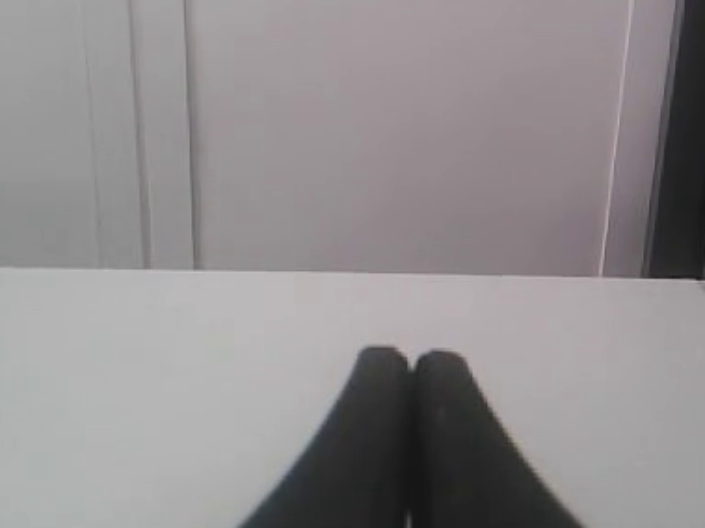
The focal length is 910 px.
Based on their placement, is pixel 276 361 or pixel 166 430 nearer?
pixel 166 430

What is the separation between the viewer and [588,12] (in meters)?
0.90

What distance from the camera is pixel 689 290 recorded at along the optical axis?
75.8 cm

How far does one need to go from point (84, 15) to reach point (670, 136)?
608 millimetres

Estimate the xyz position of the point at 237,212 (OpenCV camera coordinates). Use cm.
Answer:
(-12.4, -5.6, 99.5)

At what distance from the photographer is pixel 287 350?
665 mm

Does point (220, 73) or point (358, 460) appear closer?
point (358, 460)

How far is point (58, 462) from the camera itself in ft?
1.80

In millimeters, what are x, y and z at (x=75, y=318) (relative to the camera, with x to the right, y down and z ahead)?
(-207, 40, 715)

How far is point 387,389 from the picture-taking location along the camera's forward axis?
10.5 centimetres

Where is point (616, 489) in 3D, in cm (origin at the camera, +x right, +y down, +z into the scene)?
(14.7, 12.5, 52.0)

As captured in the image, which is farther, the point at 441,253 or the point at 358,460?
the point at 441,253

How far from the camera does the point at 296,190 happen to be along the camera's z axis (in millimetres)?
982

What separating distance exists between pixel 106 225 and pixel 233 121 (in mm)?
179

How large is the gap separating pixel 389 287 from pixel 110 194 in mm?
374

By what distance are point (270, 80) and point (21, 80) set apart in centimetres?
25.0

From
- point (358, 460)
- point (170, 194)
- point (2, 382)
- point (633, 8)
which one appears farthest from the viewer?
point (170, 194)

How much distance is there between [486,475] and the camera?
87 millimetres

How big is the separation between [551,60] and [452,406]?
2.846 ft

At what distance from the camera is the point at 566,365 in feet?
2.11

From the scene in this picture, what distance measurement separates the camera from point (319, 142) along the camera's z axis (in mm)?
959

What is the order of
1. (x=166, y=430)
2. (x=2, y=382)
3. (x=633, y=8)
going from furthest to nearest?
(x=633, y=8), (x=2, y=382), (x=166, y=430)

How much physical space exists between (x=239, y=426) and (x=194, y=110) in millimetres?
460
